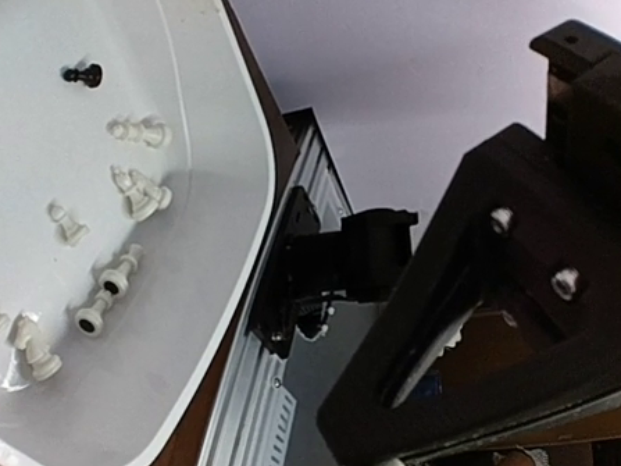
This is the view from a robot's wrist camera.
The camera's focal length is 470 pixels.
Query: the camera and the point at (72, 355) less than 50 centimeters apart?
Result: yes
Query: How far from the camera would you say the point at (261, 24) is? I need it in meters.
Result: Roughly 0.51 meters from the viewpoint.
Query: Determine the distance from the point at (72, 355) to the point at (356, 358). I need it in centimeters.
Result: My estimate is 20 centimeters.
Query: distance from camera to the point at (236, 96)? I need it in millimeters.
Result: Looks like 314 millimeters.
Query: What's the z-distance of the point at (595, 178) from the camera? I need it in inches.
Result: Maybe 3 inches.
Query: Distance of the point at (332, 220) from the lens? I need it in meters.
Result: Approximately 0.64 meters.
